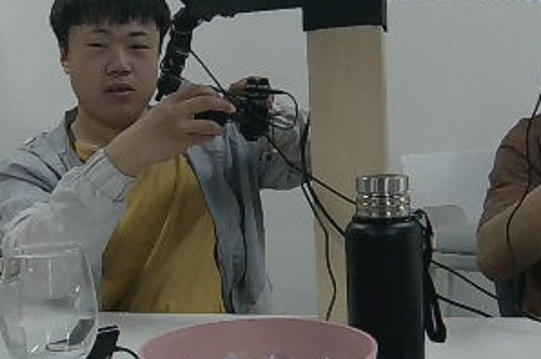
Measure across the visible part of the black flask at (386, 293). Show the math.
True size ≈ 6.7 cm
Edges: (347, 294), (422, 293)
Size in the image = sqrt((422 - 347)^2 + (294 - 293)^2) = 75 px
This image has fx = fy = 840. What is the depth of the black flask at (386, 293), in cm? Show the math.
Depth = focal length * true size / size in the image = 840 * 6.7 / 75 = 75.0 cm
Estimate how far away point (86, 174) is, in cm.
114.5
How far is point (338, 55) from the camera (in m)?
1.080
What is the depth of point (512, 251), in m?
1.403
